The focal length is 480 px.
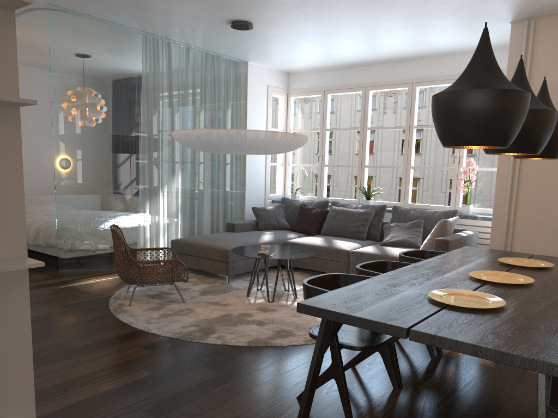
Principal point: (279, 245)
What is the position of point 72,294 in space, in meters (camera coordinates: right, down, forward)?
(-2.06, 0.49, 4.79)

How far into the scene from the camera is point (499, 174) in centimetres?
495

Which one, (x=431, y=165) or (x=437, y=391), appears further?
(x=431, y=165)

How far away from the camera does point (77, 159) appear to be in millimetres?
5019

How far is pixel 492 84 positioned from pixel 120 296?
382 cm

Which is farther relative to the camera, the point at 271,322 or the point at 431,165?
the point at 431,165

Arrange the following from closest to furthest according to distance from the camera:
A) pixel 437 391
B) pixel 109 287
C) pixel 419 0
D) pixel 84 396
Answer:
pixel 84 396 → pixel 437 391 → pixel 419 0 → pixel 109 287

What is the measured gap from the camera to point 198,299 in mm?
4683

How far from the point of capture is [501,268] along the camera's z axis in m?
3.21

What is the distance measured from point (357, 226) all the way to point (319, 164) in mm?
1651

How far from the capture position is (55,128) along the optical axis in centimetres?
480

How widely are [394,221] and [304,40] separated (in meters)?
2.42

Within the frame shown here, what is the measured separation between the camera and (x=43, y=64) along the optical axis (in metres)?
7.46

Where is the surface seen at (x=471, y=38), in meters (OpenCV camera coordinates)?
(2.14, -2.30, 5.36)

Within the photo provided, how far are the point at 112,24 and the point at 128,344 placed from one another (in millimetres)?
3563

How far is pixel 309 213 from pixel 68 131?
3168mm

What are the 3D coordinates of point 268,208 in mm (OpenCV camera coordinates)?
(-153, -532, 6919)

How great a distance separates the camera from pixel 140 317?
13.5ft

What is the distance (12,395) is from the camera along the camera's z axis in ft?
3.48

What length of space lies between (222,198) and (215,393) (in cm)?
429

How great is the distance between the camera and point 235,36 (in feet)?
18.2

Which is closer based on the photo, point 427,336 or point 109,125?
point 427,336

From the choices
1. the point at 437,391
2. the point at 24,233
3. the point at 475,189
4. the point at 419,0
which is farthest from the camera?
the point at 475,189
